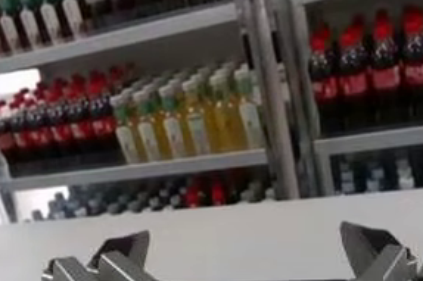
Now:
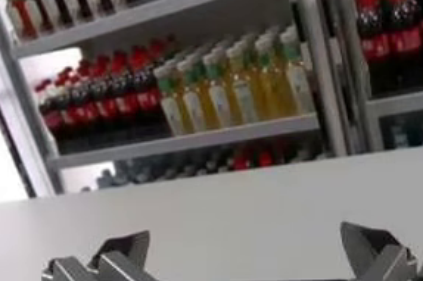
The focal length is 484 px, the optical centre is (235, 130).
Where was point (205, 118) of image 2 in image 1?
[159, 148]
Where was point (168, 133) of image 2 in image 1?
[122, 160]
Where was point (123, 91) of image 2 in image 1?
[78, 117]
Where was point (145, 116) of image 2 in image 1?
[99, 143]
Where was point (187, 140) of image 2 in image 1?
[142, 169]
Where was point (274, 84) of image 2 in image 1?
[228, 118]
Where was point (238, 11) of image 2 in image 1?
[196, 44]
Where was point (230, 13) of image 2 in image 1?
[189, 46]
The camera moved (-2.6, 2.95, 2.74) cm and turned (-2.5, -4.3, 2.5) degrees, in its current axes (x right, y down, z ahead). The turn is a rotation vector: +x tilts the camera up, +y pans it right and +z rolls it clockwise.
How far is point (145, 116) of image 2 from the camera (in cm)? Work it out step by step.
Match in image 1: (99, 143)
Lens distortion: small
With the camera's turn undone = (99, 143) rotated by (2.5, 4.3, -2.5) degrees = (138, 127)
Parallax in y = 127 - 116 = 11 px
Pixels from centre = 127 - 130 = -3 px
Depth = (focal length * move down - pixels from centre * move ahead) / parallax = (484 * 2.95 - (-3) * 2.74) / 11 = (1427.8 - (-8.22)) / 11 = 1436.02 / 11 = 130.5 cm
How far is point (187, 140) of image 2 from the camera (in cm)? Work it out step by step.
Match in image 1: (142, 169)
Lens distortion: small
With the camera's turn undone = (142, 169) rotated by (2.5, 4.3, -2.5) degrees = (181, 151)
Parallax in y = 151 - 140 = 11 px
Pixels from centre = 151 - 130 = 21 px
Depth = (focal length * move down - pixels from centre * move ahead) / parallax = (484 * 2.95 - 21 * 2.74) / 11 = (1427.8 - 57.54) / 11 = 1370.26 / 11 = 124.6 cm
